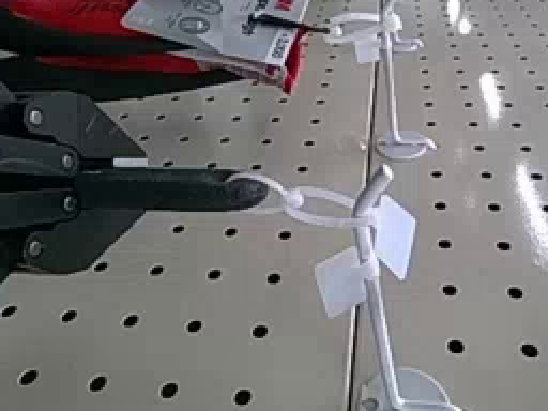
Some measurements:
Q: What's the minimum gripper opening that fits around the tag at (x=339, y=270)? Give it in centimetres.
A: 1.2 cm
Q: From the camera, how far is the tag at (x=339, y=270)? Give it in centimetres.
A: 12.1 cm
